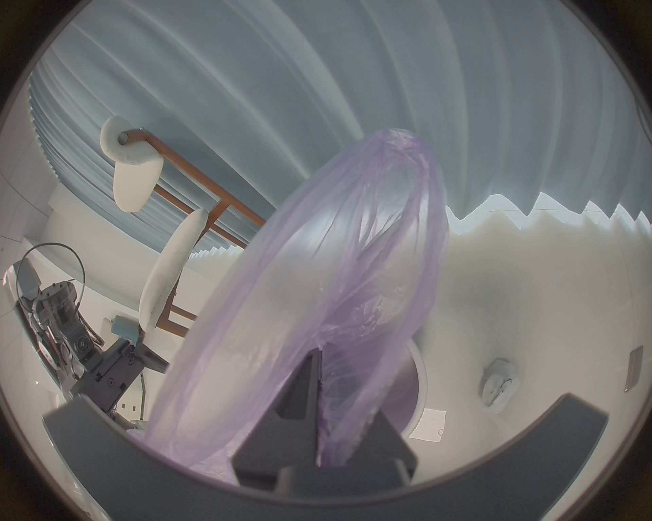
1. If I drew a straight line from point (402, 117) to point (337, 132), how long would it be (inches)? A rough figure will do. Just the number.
6
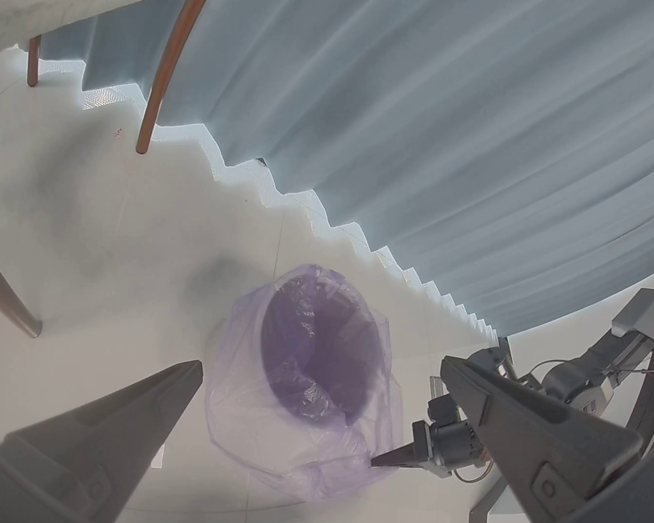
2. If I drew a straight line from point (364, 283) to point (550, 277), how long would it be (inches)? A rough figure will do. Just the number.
42
